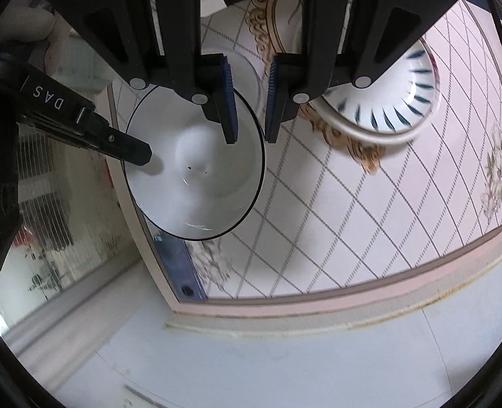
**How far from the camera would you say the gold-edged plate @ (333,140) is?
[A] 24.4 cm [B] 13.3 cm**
A

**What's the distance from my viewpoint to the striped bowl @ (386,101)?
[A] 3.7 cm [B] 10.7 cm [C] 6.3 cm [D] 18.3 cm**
D

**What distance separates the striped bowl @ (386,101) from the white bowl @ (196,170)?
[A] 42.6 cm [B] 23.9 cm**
B

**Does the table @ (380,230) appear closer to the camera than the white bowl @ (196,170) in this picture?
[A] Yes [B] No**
B

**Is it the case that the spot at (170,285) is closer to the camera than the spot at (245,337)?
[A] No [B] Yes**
A

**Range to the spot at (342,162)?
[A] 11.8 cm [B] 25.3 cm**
B

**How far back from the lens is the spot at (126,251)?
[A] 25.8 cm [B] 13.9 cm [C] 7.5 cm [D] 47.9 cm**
D

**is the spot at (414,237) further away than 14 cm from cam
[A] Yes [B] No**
A

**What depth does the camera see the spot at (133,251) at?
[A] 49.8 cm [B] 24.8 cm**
A

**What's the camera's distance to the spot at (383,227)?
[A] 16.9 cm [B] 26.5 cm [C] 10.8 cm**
B

